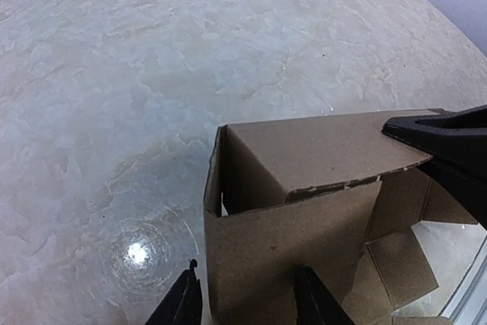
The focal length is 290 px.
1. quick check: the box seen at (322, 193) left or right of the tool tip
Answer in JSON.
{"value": "right"}
